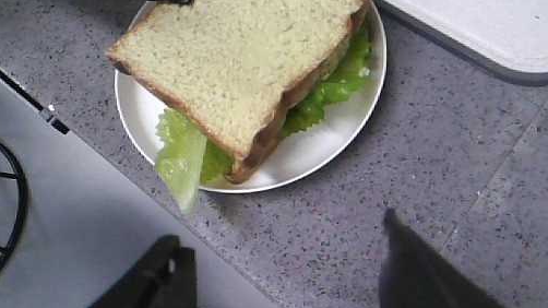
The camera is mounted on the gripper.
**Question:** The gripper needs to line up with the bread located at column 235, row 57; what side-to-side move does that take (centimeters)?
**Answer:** That's 2.6 cm left.

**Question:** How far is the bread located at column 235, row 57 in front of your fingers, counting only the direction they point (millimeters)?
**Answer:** The bread located at column 235, row 57: 197 mm.

